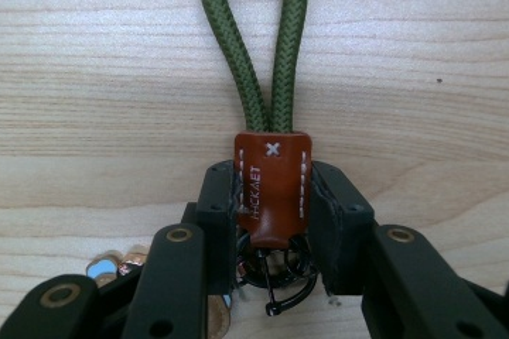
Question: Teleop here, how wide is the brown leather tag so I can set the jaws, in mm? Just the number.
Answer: 18

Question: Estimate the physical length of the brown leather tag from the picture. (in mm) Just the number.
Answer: 32

